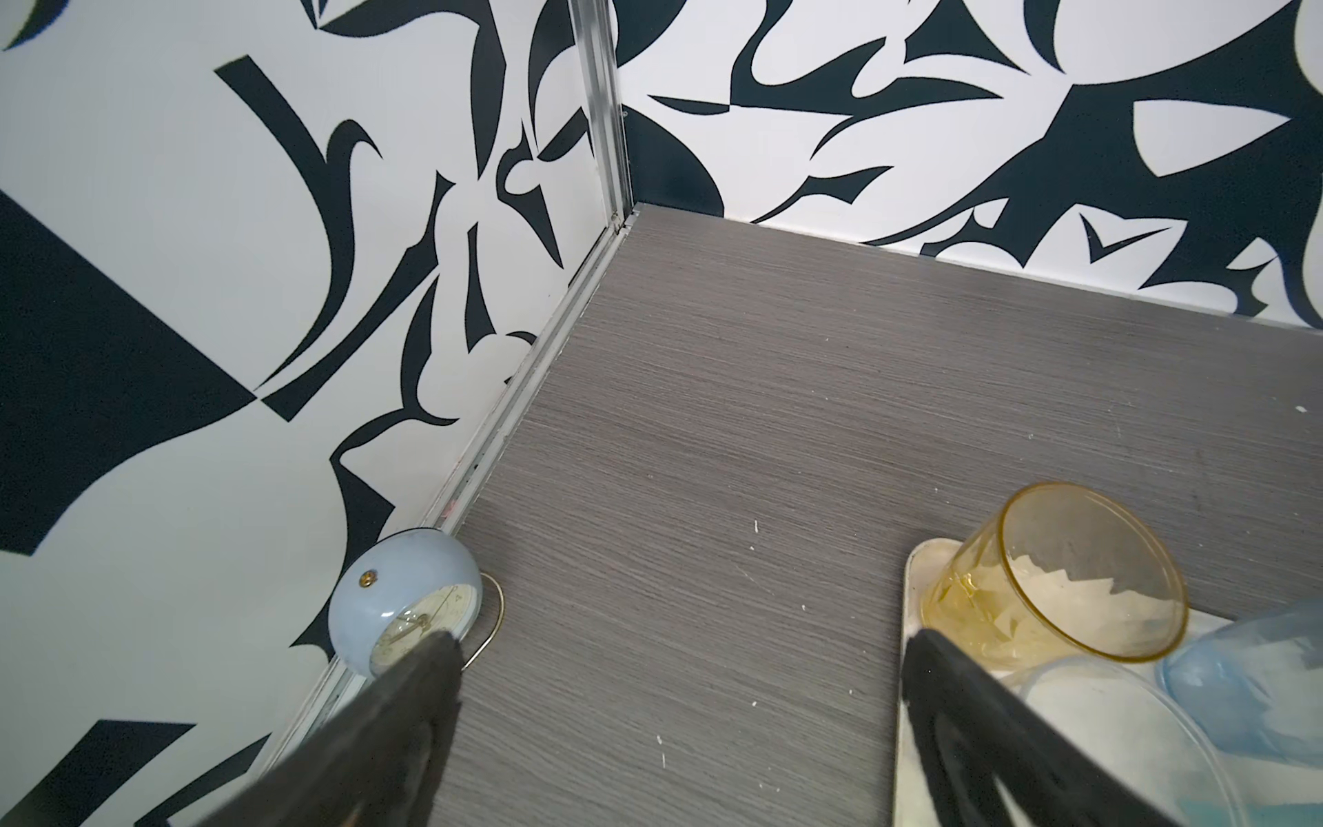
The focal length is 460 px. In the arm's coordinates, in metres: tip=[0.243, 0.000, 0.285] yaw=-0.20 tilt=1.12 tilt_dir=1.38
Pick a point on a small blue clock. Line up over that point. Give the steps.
Small blue clock: at (410, 608)
Where the gripper would land: (677, 741)
Error right in the image ≈ -0.163 m
Error up in the image ≈ 0.059 m
Image right, in the arm's axes = (cos(yaw), sin(yaw)) = (cos(-0.20), sin(-0.20)) = (0.980, -0.199)
Image up, in the arm's axes = (-sin(yaw), cos(yaw)) = (0.199, 0.980)
Move = error right × image right + error up × image up = -0.163 × (0.980, -0.199) + 0.059 × (0.199, 0.980) = (-0.148, 0.090) m
Target = tip + move = (0.243, 0.000) + (-0.148, 0.090) = (0.095, 0.090) m
Distance to move = √((-0.148)² + 0.090²) = 0.173 m
Lined up before moving (within 0.02 m)? 0.173 ≥ 0.02, so no
